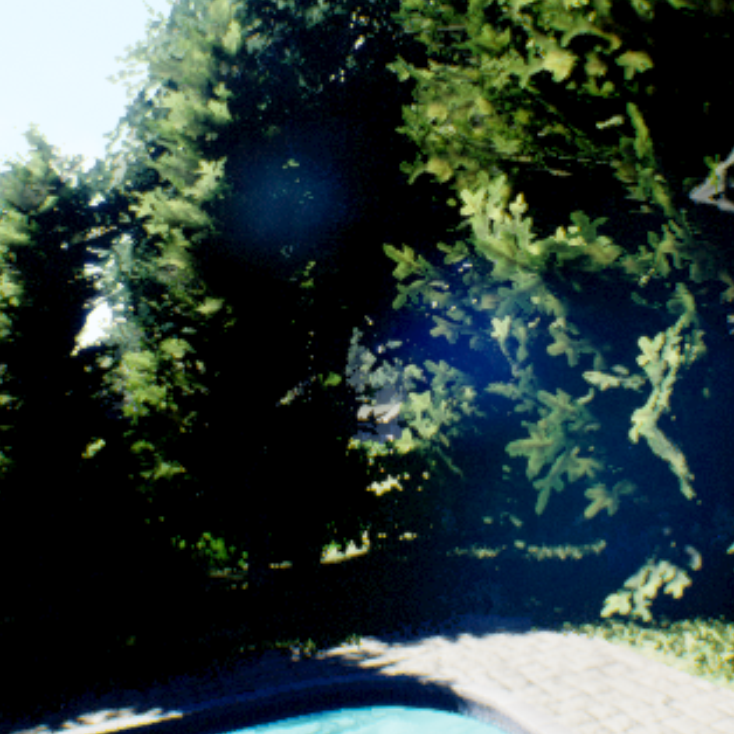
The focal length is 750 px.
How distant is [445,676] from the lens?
467 inches

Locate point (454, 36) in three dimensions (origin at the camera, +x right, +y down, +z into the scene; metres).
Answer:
(2.31, -8.80, 18.70)

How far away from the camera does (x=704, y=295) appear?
14.8m

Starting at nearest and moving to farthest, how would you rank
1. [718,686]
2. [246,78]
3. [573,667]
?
[718,686], [573,667], [246,78]

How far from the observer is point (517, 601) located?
15.8 metres

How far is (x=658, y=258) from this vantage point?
1289 centimetres

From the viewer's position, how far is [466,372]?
54.1ft

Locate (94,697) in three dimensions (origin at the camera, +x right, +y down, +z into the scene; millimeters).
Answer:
(-4371, 5160, 12851)

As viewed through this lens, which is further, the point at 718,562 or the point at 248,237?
the point at 248,237

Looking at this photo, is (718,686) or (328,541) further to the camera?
(328,541)

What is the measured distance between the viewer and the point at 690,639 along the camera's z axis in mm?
12483

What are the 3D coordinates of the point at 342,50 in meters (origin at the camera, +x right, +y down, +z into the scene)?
(-1.21, -15.63, 34.77)

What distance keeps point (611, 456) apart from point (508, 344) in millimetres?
2841

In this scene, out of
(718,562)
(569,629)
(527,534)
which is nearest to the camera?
(569,629)

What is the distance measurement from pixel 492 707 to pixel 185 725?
440 centimetres

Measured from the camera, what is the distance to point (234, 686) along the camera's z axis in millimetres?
12656

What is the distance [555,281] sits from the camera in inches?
498

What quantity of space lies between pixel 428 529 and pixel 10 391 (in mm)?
13013

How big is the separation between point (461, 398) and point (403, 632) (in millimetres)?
4528

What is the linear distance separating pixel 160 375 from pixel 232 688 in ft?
30.6

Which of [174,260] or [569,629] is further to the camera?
[174,260]

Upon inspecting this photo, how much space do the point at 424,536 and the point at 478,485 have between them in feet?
29.7

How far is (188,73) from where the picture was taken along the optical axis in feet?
68.7
